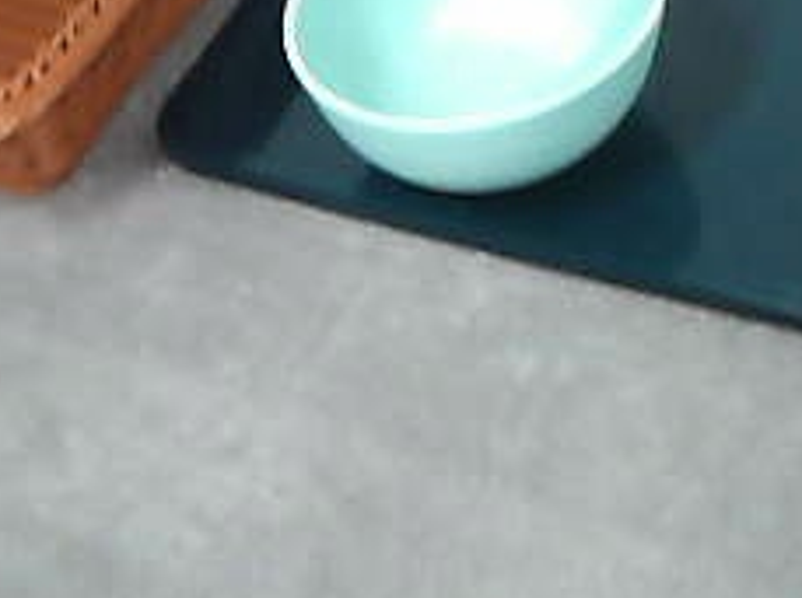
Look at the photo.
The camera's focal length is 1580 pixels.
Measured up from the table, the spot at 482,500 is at 0.0 inches.
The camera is 15.0 inches above the table.
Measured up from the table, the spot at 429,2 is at 1.1 inches.
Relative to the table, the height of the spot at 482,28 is 0.7 inches.
